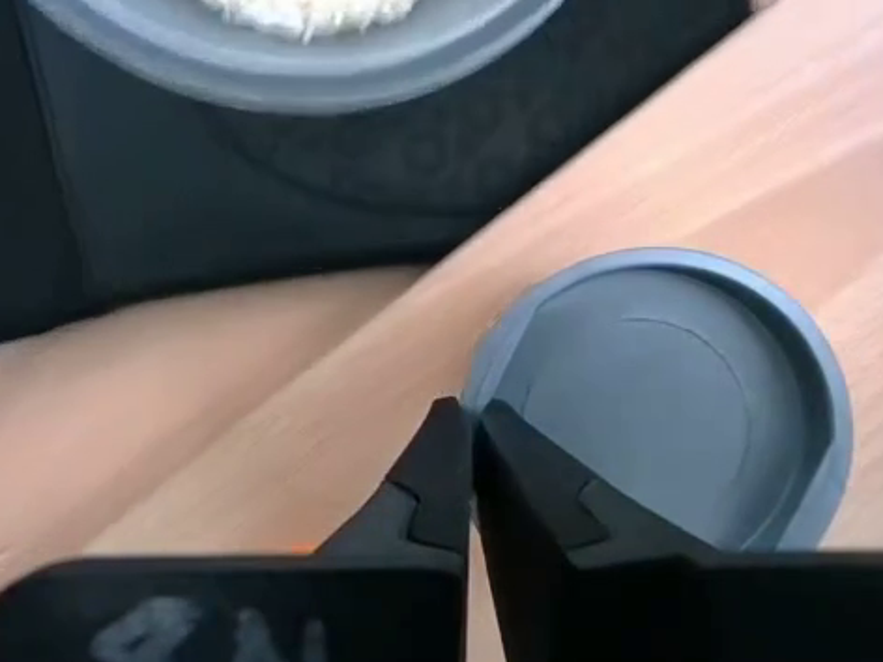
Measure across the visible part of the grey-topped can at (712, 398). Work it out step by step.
Real size ~ 6.8 cm
Endpoints: (526, 296), (847, 472)
Size in the image = sqrt((847 - 526)**2 + (472 - 296)**2) = 366 px
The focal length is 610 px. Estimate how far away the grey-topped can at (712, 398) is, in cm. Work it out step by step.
Depth = focal length * real size / size in the image = 610 * 6.8 / 366 = 11.3 cm
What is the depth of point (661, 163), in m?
0.154
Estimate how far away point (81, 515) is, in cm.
17.9
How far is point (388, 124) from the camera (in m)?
0.174
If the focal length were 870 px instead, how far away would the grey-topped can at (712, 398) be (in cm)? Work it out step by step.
Depth = focal length * real size / size in the image = 870 * 6.8 / 366 = 16.2 cm
